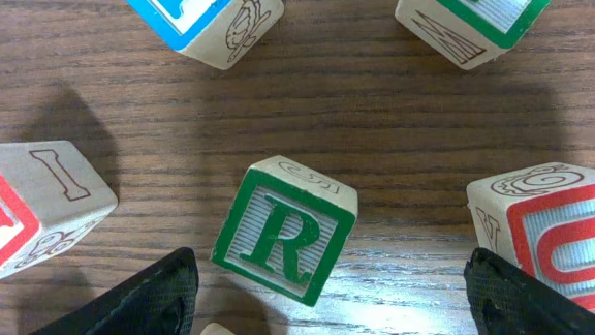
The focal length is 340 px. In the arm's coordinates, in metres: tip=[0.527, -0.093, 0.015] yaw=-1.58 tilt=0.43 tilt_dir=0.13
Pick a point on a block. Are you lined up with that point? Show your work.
Block: at (288, 225)
Spot straight below the gripper: (325, 268)
Error right in the image ≈ -0.008 m
Error up in the image ≈ 0.015 m
Image right, in the arm's axes = (cos(yaw), sin(yaw)) = (cos(-1.58), sin(-1.58)) = (-0.009, -1.000)
Image up, in the arm's axes = (-sin(yaw), cos(yaw)) = (1.000, -0.009)
Move = error right * image right + error up * image up = -0.008 * (-0.009, -1.000) + 0.015 * (1.000, -0.009) = (0.015, 0.008) m
Target = tip + move = (0.527, -0.093) + (0.015, 0.008) = (0.542, -0.085) m
Distance to move = sqrt(0.015^2 + 0.008^2) = 0.017 m
Lined up (within 0.02 m)? 0.017 < 0.02, so yes
